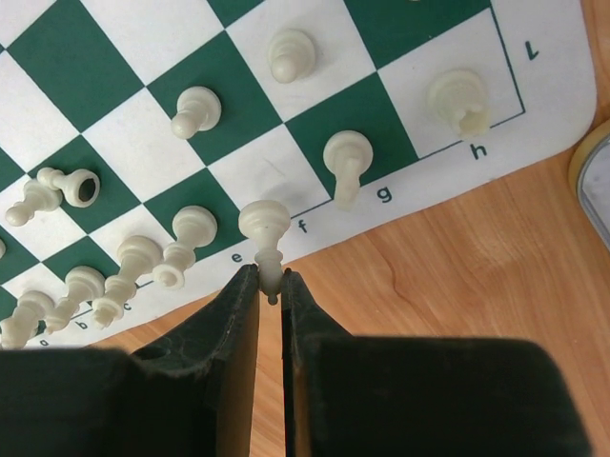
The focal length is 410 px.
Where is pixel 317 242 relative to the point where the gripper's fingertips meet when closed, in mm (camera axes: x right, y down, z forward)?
(18, -11, 31)

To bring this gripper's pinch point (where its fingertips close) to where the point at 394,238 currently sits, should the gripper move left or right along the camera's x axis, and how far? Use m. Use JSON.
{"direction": "right", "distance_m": 0.051}

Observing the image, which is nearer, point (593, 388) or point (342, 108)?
point (342, 108)

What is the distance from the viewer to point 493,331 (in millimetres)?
205

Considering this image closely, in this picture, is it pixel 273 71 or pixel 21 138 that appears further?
pixel 21 138

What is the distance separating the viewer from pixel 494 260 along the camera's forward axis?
18.0 centimetres

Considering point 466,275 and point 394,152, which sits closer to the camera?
point 394,152

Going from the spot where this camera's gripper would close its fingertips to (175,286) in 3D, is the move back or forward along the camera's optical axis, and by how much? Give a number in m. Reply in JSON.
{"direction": "forward", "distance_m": 0.042}

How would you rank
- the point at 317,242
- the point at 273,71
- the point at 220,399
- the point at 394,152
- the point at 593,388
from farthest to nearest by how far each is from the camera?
the point at 593,388
the point at 317,242
the point at 394,152
the point at 273,71
the point at 220,399

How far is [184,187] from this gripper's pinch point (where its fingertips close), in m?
0.055

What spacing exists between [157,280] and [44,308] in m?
0.082

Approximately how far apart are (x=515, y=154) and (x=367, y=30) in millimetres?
70

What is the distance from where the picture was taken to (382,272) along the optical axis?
189 millimetres

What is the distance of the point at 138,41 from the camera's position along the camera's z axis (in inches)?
5.38

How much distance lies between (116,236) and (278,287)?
0.093m

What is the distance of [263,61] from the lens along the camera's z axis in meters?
0.137

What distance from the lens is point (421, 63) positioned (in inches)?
5.29

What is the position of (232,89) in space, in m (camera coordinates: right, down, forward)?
(-0.026, -0.050, 0.144)

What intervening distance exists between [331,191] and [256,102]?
45 mm

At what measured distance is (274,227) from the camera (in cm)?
15.2

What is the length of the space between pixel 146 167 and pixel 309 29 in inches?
3.31

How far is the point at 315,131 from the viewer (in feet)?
0.494

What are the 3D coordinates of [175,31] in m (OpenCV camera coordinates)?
(-0.043, -0.066, 0.134)

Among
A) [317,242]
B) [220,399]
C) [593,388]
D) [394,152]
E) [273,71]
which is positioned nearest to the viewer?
[220,399]

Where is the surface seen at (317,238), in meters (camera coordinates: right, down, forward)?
(0.005, 0.004, 0.179)

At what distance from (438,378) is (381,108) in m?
0.125

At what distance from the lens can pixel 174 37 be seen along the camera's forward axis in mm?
135
